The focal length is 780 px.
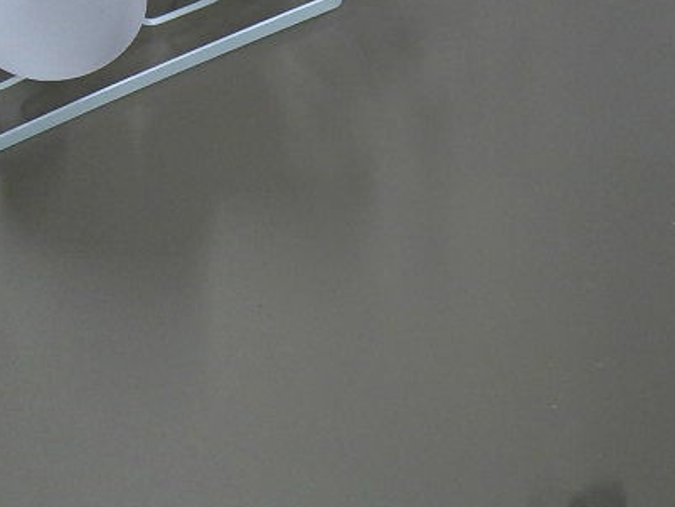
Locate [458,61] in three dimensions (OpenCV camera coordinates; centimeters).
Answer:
(6.3, -10.0, 40.3)

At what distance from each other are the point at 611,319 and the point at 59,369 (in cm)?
27.9

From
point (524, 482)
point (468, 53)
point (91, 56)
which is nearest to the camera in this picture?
point (91, 56)

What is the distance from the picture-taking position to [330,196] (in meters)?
0.40

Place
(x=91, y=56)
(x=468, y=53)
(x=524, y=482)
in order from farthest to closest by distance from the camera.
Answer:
(x=468, y=53) → (x=524, y=482) → (x=91, y=56)

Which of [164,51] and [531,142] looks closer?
[531,142]

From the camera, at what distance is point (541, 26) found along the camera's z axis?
400 mm

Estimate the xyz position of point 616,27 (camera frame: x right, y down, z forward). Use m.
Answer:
(0.144, -0.117, 0.395)

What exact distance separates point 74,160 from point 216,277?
0.10 meters

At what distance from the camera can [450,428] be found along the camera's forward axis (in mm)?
383

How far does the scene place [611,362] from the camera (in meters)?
0.38

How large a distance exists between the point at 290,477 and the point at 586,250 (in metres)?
0.19

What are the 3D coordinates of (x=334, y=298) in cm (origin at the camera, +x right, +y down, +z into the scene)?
(-0.2, 2.3, 39.6)

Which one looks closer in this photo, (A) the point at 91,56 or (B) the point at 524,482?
(A) the point at 91,56

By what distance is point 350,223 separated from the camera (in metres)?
0.40

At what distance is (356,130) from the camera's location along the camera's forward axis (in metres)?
0.41

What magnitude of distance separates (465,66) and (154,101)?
0.16 m

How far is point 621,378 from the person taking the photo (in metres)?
0.38

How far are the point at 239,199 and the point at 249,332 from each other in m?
0.07

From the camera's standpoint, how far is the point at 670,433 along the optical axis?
37.1 centimetres

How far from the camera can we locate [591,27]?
397mm

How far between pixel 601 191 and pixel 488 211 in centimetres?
5.8
